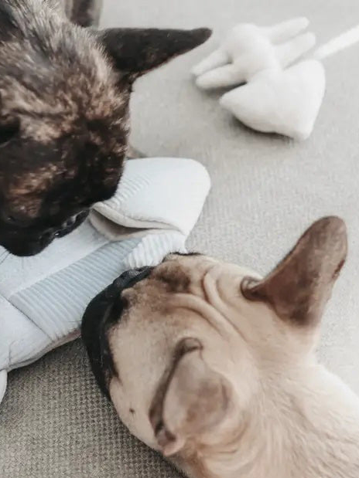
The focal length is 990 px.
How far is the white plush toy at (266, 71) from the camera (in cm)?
85.1
